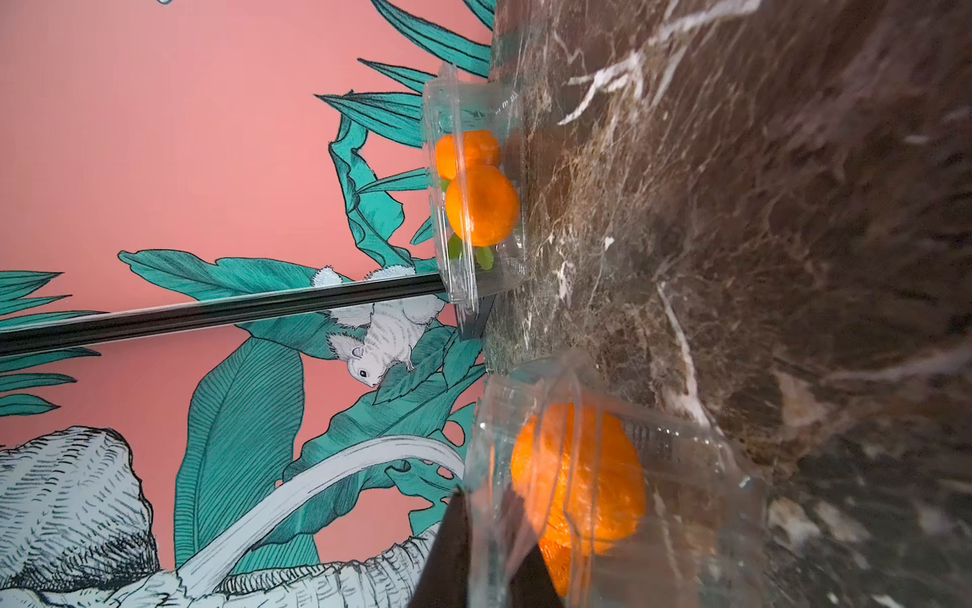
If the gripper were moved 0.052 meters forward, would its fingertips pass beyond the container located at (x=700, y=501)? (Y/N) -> Y
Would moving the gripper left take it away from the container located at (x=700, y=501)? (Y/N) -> Y
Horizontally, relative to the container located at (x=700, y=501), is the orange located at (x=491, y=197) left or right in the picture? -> left
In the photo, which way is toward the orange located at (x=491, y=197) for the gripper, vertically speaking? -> up
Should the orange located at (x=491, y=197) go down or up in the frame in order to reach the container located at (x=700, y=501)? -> down
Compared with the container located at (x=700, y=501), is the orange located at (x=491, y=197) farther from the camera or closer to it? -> farther
